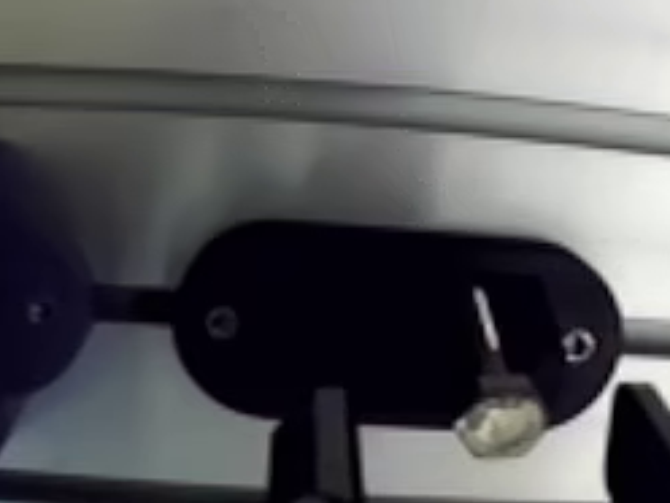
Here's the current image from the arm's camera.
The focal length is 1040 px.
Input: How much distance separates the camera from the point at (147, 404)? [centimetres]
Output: 24.7cm
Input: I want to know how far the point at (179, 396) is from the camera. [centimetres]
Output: 24.6cm
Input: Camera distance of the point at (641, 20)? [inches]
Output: 9.1in
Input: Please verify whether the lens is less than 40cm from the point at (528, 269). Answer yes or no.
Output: Yes
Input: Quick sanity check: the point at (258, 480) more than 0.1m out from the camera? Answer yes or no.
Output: Yes
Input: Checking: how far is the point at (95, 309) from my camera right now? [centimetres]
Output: 24.5cm
